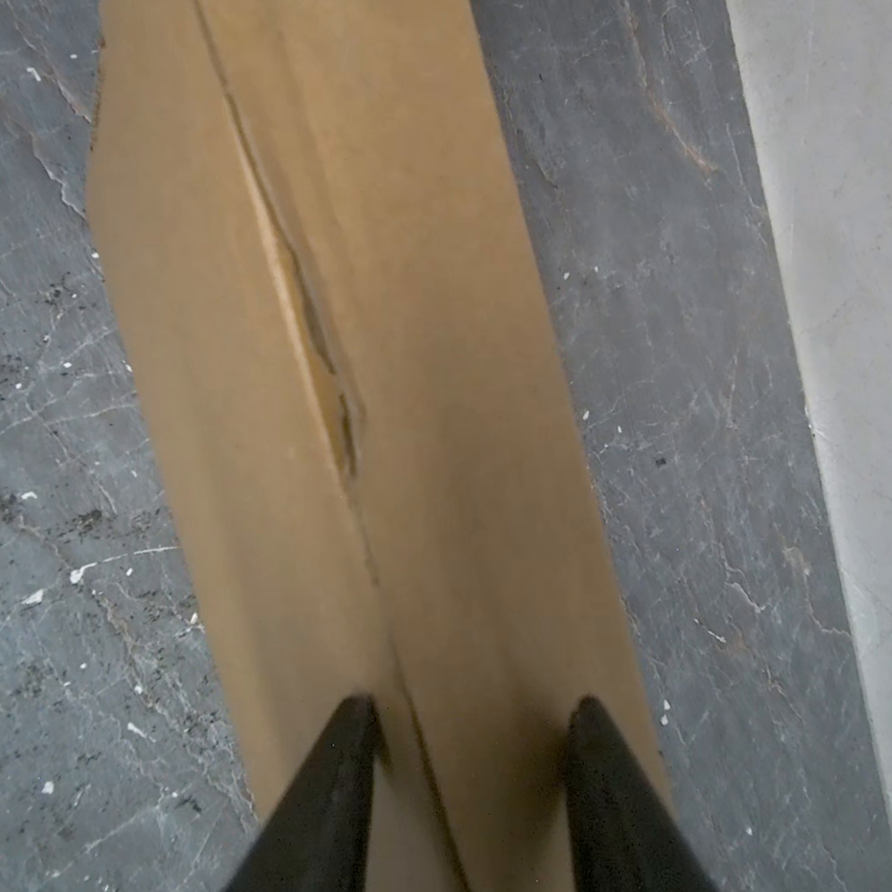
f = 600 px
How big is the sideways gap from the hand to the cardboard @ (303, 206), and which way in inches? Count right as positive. -0.8
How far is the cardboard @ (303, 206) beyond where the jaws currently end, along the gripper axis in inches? 0.9
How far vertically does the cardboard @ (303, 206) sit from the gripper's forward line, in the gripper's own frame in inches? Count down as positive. -2.8
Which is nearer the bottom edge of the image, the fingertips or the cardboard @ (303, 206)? the fingertips
